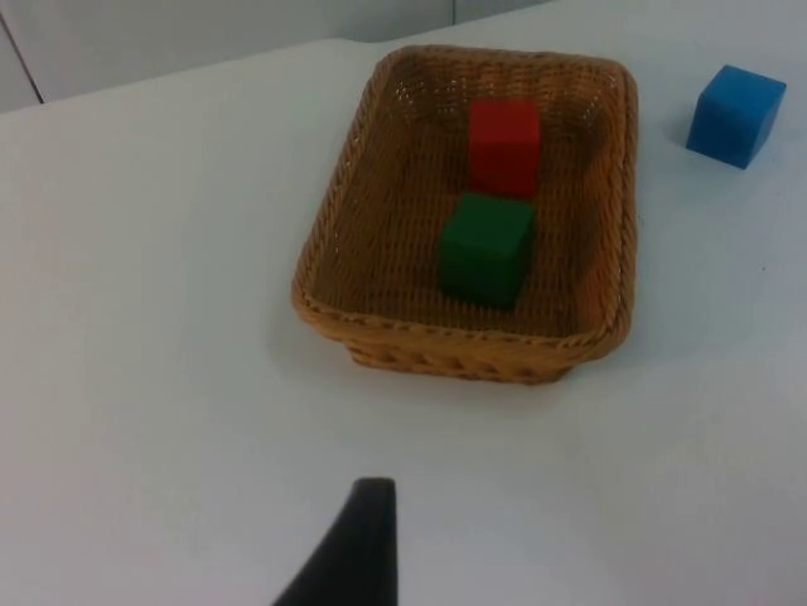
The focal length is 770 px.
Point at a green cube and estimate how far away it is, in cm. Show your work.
Pixel: (486, 240)
Endpoints: (475, 302), (494, 197)
Size in pixels = sqrt((494 - 475)**2 + (302 - 197)**2) = 107 px
Actual size ~ 6.7 cm
Distance = focal length * actual size / size in pixels = 770 * 6.7 / 107 = 48.2 cm
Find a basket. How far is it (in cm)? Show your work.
Pixel: (366, 287)
Endpoints: (325, 200), (634, 226)
Size in pixels = sqrt((634 - 325)**2 + (226 - 200)**2) = 310 px
Actual size ~ 19.3 cm
Distance = focal length * actual size / size in pixels = 770 * 19.3 / 310 = 47.9 cm
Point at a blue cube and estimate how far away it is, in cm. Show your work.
Pixel: (738, 106)
Endpoints: (699, 102), (771, 129)
Size in pixels = sqrt((771 - 699)**2 + (129 - 102)**2) = 77 px
Actual size ~ 6.0 cm
Distance = focal length * actual size / size in pixels = 770 * 6.0 / 77 = 60.0 cm
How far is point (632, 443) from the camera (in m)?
0.45
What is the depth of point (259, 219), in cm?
58.1
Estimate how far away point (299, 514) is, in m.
0.43
